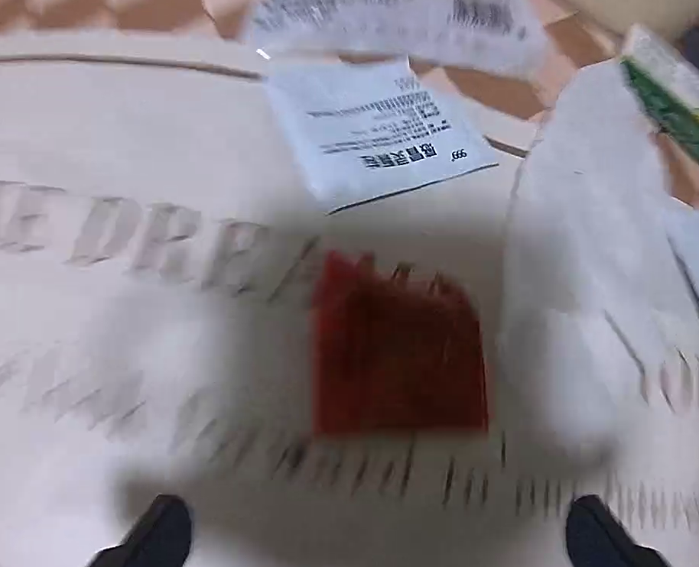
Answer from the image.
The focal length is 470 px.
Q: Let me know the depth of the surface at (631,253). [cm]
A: 22.2 cm, roughly.
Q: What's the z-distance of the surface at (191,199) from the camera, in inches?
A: That's 7.4 in.
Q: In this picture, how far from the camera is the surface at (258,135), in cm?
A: I'd say 20.5 cm.
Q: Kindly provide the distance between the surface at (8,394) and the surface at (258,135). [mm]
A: It's about 154 mm.
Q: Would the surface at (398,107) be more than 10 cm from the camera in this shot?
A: yes
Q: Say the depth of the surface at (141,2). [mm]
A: The camera is 228 mm from the surface at (141,2).
